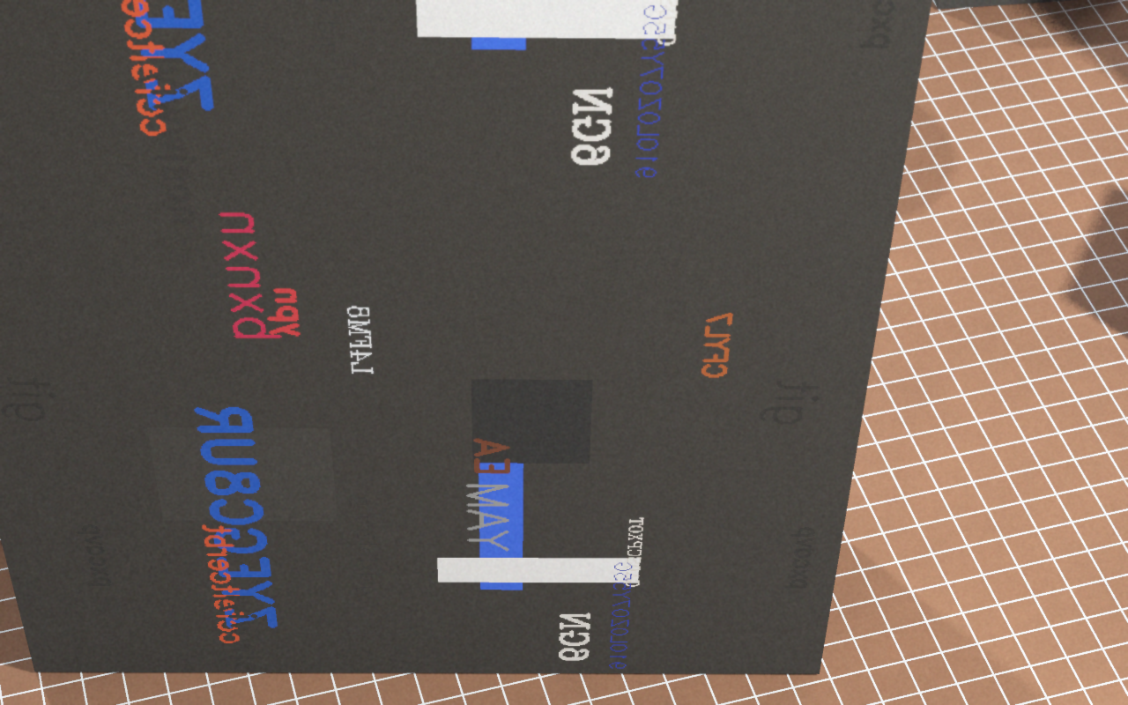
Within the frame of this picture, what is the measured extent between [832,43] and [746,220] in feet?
0.167

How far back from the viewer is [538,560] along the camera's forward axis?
58.4 cm

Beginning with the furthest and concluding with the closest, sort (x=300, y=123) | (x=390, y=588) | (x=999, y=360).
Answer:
(x=999, y=360), (x=390, y=588), (x=300, y=123)

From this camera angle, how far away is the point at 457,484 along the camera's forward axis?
1.845 ft

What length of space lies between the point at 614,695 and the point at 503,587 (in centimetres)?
4.9

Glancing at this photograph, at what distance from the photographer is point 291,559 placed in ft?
1.913

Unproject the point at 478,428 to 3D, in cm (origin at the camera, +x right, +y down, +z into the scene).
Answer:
(-2.0, 1.8, 54.7)

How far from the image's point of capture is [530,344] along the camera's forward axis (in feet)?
1.727

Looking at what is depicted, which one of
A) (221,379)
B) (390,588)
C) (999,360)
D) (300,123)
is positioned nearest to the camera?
(300,123)

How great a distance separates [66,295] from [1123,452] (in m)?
0.323

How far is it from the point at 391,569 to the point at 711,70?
7.05 inches

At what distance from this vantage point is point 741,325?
522 mm

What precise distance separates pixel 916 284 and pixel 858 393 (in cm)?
19.2

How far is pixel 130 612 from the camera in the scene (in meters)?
0.599

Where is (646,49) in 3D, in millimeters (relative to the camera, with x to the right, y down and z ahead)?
(17, -61, 464)

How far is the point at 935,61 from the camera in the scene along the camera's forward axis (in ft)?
2.623

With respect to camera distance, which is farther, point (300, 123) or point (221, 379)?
point (221, 379)

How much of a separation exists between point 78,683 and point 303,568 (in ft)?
0.255

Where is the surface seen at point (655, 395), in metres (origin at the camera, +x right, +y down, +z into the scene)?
(0.021, 0.010, 0.539)

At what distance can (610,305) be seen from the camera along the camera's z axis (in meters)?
0.517

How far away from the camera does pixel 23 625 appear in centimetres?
60.2
